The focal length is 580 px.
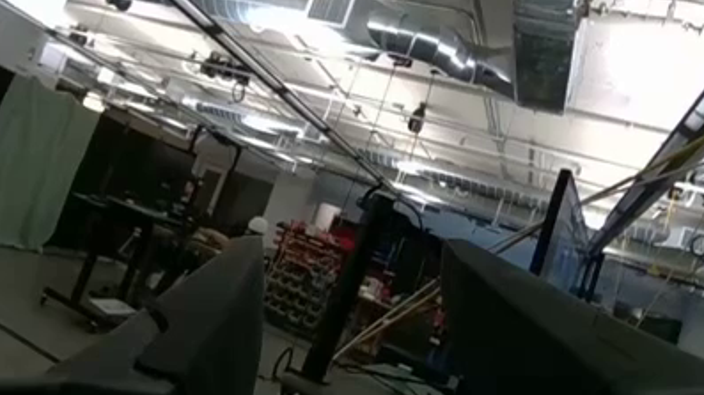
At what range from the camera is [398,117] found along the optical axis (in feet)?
16.659

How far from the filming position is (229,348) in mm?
74

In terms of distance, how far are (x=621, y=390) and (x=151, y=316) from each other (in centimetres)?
5.3

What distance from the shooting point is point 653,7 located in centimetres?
279.2

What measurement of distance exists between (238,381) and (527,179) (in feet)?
16.817

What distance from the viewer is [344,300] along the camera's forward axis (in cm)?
111.0

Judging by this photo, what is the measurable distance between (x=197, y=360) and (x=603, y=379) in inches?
1.66

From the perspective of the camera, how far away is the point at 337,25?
3.287 metres

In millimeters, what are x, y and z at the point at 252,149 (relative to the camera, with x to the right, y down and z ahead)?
(-900, -431, 5081)

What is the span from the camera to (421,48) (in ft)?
10.712

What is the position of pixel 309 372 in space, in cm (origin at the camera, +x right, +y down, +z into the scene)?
(-8.5, 33.3, 111.3)

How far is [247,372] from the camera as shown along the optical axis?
85mm

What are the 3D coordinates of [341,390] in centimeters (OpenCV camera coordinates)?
(-2.4, 36.6, 111.7)

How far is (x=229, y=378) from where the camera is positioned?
7.5 cm

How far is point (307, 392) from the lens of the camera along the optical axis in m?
1.062
